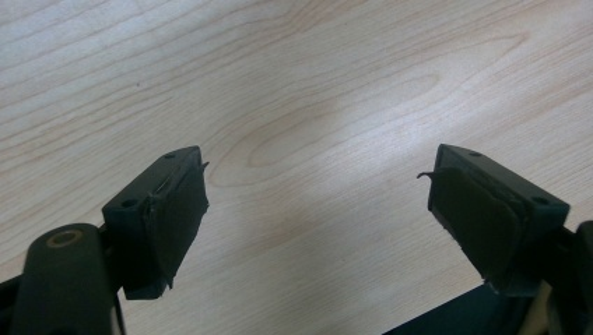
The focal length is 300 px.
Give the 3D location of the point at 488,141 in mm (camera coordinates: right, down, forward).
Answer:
(104, -14, 162)

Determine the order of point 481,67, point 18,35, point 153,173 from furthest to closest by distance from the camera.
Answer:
point 481,67 → point 18,35 → point 153,173

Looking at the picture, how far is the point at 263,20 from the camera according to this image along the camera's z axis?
0.452 feet

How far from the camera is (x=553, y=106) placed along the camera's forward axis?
0.161 meters

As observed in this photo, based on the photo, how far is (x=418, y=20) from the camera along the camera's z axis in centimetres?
14.5

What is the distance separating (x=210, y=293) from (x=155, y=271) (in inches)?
4.03

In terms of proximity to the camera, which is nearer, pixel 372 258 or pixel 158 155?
pixel 158 155

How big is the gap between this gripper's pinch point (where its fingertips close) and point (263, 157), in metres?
0.048

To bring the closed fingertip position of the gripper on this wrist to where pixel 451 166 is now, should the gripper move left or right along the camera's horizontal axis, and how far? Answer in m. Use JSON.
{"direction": "right", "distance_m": 0.039}

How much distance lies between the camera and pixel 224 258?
6.31 inches

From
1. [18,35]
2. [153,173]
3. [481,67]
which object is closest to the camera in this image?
[153,173]

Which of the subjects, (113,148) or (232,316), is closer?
(113,148)

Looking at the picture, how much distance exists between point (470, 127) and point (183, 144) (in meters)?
0.148

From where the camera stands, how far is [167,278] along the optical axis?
0.075 metres

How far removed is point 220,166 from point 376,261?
3.98 inches

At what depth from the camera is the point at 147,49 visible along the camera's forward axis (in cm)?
13.5

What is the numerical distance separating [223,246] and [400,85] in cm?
12.3

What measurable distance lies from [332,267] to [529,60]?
15.0cm

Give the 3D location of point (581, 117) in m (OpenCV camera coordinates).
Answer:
(0.156, -0.027, 0.164)

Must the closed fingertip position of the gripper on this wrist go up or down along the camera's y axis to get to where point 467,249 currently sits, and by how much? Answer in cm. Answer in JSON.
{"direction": "down", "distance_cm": 1.7}

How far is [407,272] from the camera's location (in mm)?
174

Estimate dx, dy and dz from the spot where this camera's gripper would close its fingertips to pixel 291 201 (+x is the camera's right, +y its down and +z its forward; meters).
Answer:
(-0.013, 0.011, 0.045)

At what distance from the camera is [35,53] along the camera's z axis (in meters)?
0.131

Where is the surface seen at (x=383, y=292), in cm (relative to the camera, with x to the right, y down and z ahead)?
(5.2, 7.3, 17.5)

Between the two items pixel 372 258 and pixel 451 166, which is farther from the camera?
pixel 372 258

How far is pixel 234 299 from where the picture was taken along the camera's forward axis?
166 mm
